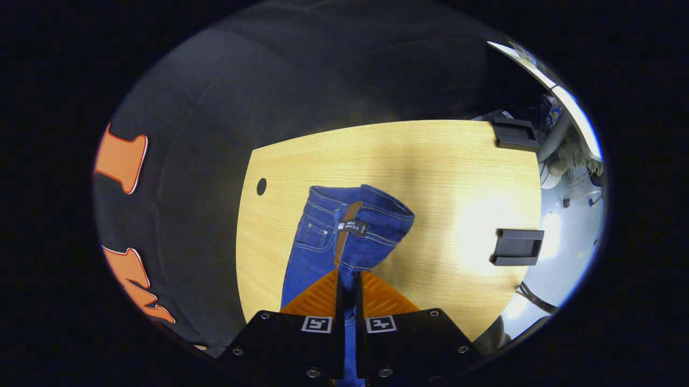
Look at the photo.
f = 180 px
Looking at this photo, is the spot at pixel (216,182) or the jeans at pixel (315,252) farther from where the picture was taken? The spot at pixel (216,182).
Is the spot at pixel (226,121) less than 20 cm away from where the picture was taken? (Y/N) N.
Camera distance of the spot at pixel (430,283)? About 19.7 cm.
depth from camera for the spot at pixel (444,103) About 63.8 cm.
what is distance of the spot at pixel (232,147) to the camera About 47.1 cm.
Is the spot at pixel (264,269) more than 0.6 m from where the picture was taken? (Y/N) N.
